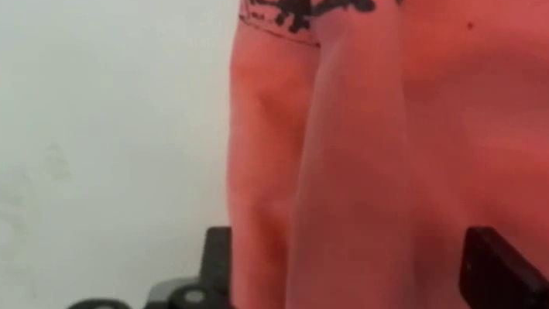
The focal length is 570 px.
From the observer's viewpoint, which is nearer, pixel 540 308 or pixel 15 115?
pixel 540 308

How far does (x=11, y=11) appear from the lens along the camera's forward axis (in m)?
0.19

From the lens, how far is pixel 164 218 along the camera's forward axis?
213 millimetres

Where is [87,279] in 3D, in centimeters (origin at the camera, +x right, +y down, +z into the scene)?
(-7.1, 4.8, 21.1)

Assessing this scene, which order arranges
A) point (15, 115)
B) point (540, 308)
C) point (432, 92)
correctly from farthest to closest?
point (15, 115) → point (432, 92) → point (540, 308)

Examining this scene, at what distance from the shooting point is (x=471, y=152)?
0.581ft

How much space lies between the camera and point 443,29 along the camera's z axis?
16.3 centimetres

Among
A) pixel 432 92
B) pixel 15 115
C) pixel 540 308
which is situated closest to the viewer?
pixel 540 308

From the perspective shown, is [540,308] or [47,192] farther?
[47,192]

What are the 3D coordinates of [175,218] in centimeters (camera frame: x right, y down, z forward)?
(-3.8, 2.5, 21.4)

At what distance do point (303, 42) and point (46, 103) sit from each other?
9.3 centimetres

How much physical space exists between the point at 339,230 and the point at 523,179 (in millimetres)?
64

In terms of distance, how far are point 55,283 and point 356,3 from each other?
0.488 ft

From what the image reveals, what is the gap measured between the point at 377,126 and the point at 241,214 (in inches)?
2.47

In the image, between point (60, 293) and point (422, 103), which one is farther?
point (60, 293)

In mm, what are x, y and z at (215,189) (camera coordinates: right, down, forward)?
(-23, 13, 215)

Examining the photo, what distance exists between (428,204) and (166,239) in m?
0.10

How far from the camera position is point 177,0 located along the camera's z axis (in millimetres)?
201

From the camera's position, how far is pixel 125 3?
0.649ft

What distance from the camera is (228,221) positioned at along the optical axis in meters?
0.22

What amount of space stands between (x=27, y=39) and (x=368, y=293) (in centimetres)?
14.1

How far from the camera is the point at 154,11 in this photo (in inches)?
7.89

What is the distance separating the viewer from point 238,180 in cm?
19.2
